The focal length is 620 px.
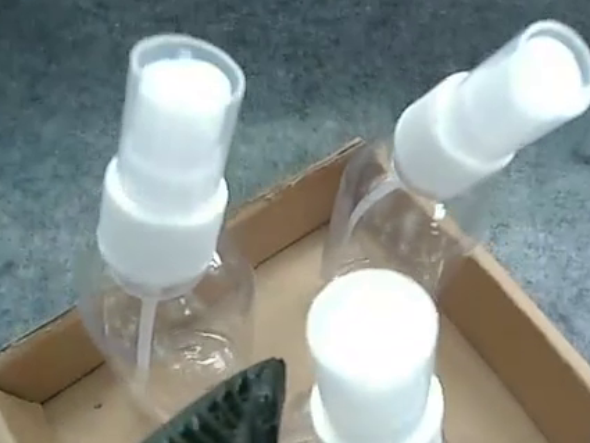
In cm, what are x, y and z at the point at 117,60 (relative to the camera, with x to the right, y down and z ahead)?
(-7.7, -7.0, 28.6)

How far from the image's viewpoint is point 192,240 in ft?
0.382

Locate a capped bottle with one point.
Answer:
(372, 354)

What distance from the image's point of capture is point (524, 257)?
10.14 inches

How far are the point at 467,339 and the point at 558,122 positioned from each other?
13.9 centimetres

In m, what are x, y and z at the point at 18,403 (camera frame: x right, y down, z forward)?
(-0.085, 0.056, 0.197)

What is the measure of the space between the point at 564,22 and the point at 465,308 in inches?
7.11

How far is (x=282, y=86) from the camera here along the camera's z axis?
11.35 inches

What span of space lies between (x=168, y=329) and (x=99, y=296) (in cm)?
1.6

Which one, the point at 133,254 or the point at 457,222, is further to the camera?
the point at 457,222

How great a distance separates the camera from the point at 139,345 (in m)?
0.143

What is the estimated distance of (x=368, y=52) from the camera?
0.988 ft

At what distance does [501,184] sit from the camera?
0.274 m

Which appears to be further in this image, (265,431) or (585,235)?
(585,235)

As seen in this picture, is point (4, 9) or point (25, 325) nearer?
point (25, 325)

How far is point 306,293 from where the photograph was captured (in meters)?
0.241

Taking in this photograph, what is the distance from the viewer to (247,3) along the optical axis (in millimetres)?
308

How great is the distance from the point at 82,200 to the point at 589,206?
0.706ft
